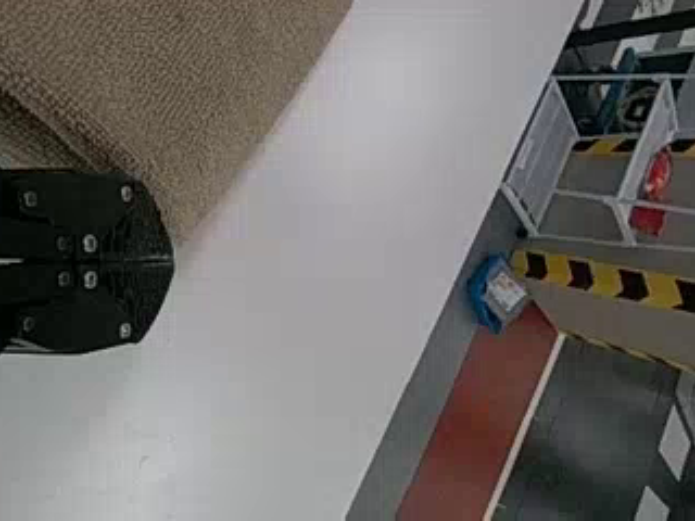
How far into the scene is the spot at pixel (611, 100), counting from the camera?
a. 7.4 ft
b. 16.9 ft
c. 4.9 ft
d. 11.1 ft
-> a
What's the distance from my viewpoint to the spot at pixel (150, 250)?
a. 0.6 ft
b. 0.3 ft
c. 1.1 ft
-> a
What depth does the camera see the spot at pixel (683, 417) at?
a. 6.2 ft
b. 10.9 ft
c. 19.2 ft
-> c
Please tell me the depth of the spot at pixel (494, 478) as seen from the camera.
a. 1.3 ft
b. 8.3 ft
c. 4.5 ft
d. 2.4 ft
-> b
